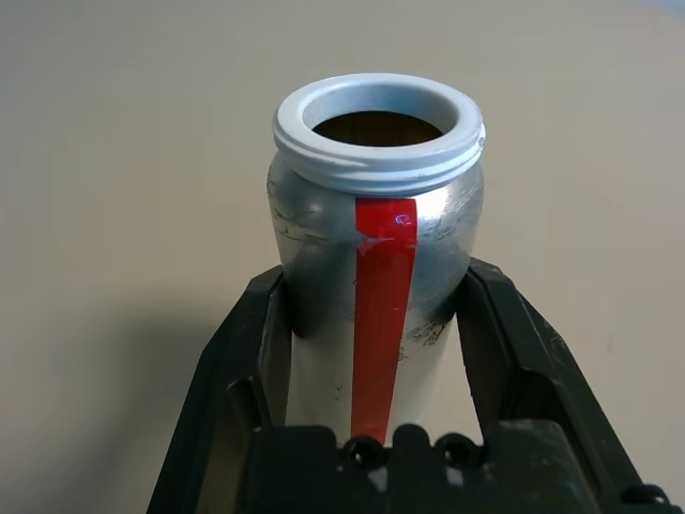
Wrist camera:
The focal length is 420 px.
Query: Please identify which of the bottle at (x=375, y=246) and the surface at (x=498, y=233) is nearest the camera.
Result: The bottle at (x=375, y=246), by the look of it.
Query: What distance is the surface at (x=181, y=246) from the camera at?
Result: Around 24 cm.
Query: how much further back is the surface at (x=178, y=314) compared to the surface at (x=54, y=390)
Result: by 3 cm
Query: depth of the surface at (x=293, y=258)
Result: About 9 cm.
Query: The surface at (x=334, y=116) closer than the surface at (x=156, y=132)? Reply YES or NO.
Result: YES
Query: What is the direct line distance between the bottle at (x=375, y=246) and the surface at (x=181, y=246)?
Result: roughly 18 cm
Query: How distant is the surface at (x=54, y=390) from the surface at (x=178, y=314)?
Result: About 6 cm apart.
